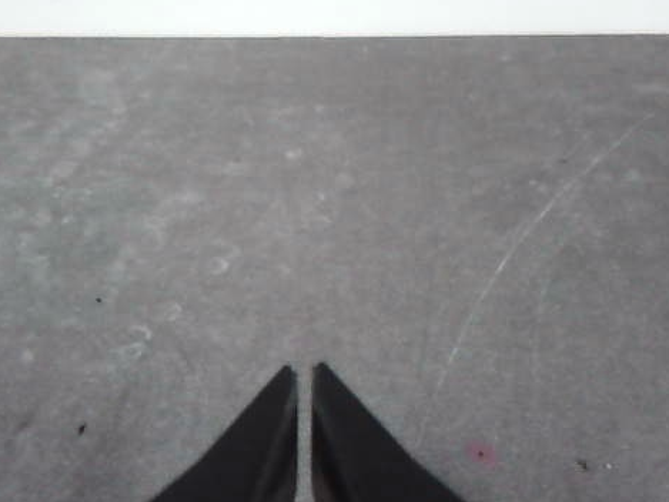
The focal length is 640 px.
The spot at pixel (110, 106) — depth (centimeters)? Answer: 53.6 cm
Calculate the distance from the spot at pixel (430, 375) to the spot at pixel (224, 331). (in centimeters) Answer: 9.9 cm
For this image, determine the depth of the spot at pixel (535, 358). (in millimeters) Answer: 299 mm
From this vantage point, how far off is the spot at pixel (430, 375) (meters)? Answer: 0.289 m
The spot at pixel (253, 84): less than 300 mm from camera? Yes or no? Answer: no
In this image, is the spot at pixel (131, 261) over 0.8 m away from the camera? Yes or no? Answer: no
